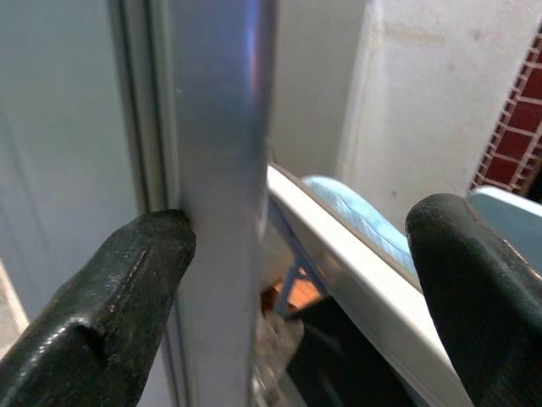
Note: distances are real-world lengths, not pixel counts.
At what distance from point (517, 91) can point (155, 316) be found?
680 mm

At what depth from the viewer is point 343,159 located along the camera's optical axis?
0.866 meters

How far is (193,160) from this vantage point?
0.095 metres

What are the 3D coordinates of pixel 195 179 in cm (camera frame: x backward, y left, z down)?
(-9.8, 2.0, -0.6)

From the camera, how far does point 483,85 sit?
59.5cm

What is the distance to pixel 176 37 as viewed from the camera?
0.079m

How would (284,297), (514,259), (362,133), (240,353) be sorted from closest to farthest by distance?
(514,259) < (240,353) < (284,297) < (362,133)

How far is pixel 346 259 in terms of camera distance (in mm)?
226

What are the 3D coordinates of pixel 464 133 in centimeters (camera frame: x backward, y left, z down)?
(-64.3, -37.7, -13.0)

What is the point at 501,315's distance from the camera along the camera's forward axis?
6.2 centimetres

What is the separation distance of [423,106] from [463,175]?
16.0 centimetres

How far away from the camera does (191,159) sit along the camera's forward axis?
0.311 feet

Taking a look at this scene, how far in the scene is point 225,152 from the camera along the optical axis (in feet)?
0.321

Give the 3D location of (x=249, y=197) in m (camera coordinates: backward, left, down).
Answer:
(-0.111, 0.006, -0.001)

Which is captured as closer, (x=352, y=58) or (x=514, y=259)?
(x=514, y=259)

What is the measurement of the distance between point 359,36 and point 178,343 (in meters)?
0.729

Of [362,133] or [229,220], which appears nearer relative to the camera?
[229,220]

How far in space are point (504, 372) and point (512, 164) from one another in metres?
0.652

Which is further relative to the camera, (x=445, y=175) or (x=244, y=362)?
(x=445, y=175)

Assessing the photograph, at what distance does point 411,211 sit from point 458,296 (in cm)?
3.0

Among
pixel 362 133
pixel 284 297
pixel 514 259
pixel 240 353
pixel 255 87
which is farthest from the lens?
pixel 362 133

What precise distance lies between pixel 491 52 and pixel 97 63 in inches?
26.84

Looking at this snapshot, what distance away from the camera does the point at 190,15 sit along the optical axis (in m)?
0.078
